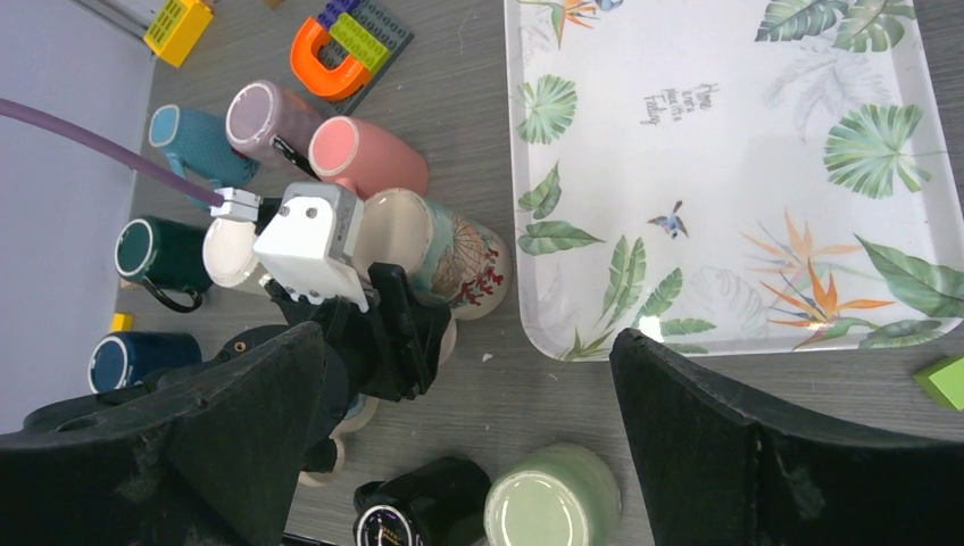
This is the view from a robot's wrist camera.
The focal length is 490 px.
**Question:** Would a 5 in advance of the TCP along its approach vector fall short of the pink mug?
**Answer:** yes

**Question:** left or right to line up w/ the pink mug?
**Answer:** left

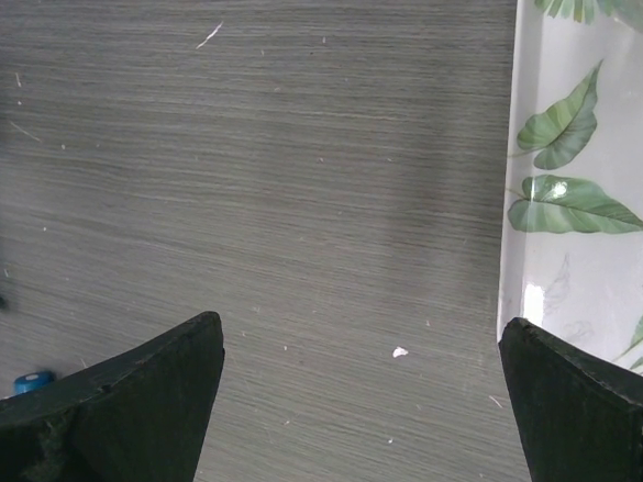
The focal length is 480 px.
**Question:** Would a 2 in advance of the TCP along its approach vector fall short of the leaf-printed tray at column 613, row 276?
**Answer:** yes

**Question:** left or right to line up w/ the leaf-printed tray at column 613, row 276?
**Answer:** right

